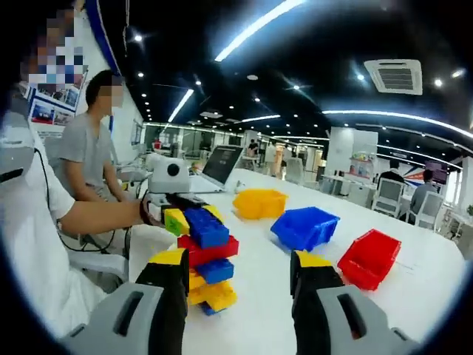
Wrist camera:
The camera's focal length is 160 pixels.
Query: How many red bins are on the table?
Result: One
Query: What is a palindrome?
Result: A palindrome is a word or phrase that reads the same forwards and backwards, such as "level".
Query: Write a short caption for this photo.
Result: Toy bricks and colourful bins on a table
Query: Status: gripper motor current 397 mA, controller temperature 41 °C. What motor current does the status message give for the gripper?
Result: 397 mA
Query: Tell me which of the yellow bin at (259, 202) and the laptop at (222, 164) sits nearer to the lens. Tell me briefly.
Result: The yellow bin is closer.
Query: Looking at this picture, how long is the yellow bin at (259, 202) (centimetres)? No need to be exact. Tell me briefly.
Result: 19 centimeters.
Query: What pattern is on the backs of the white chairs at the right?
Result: Vertical slats
